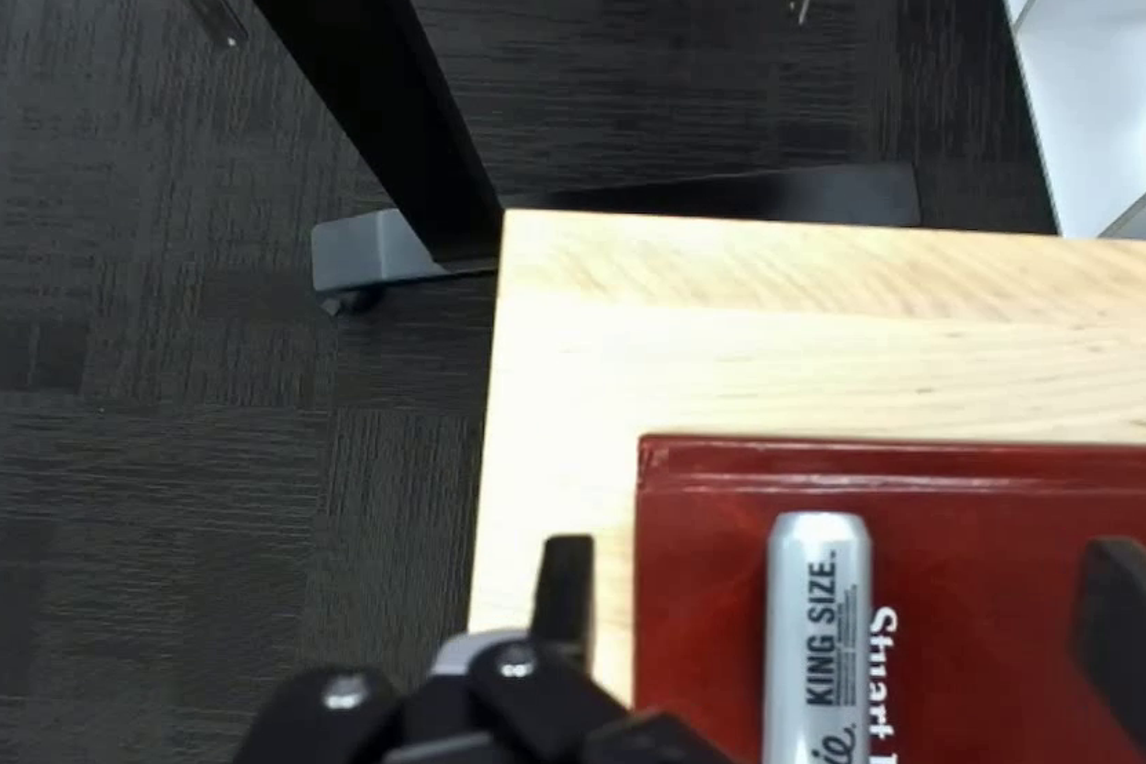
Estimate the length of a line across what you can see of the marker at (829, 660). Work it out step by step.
Real span ~ 2.0 cm
Edge pixels: (766, 660), (868, 660)
Apparent span = 868 - 766 = 102 px
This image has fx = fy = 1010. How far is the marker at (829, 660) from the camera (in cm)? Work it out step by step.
Depth = focal length * real span / apparent span = 1010 * 2.0 / 102 = 19.8 cm
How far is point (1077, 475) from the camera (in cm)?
21.5
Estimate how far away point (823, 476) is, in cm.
21.7
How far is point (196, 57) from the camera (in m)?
1.201
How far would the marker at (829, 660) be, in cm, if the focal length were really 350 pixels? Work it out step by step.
Depth = focal length * real span / apparent span = 350 * 2.0 / 102 = 6.9 cm
